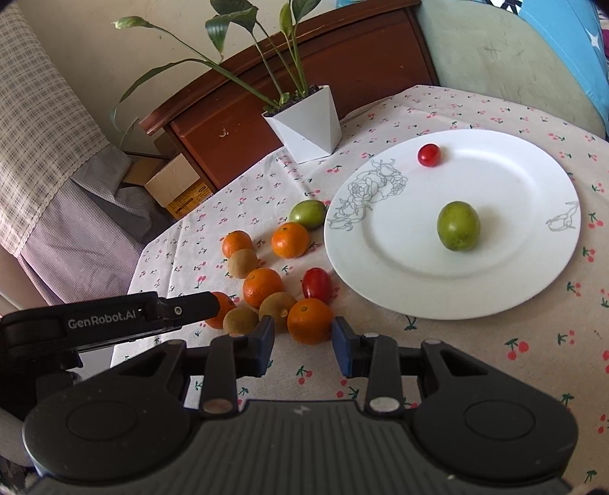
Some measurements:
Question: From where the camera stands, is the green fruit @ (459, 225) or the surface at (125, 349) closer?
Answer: The green fruit @ (459, 225).

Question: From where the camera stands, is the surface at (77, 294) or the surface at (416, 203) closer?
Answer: The surface at (416, 203).

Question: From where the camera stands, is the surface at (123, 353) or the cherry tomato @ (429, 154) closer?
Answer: The cherry tomato @ (429, 154).

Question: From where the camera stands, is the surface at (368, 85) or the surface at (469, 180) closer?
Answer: The surface at (469, 180).

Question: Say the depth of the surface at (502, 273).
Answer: 5.2 inches.

